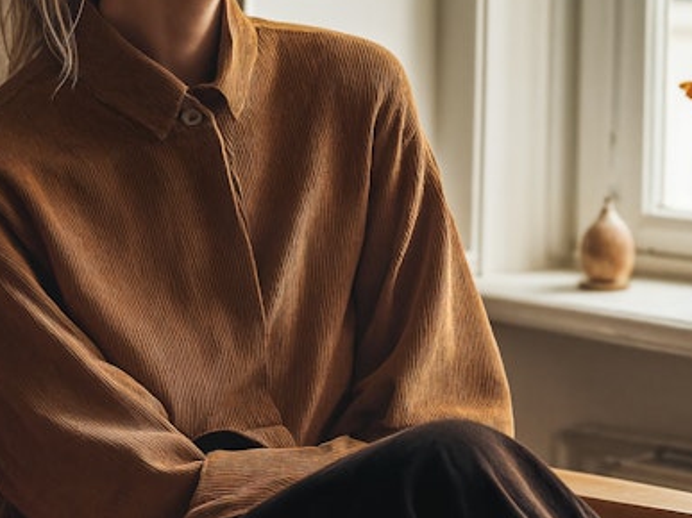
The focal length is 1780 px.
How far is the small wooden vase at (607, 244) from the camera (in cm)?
228.7
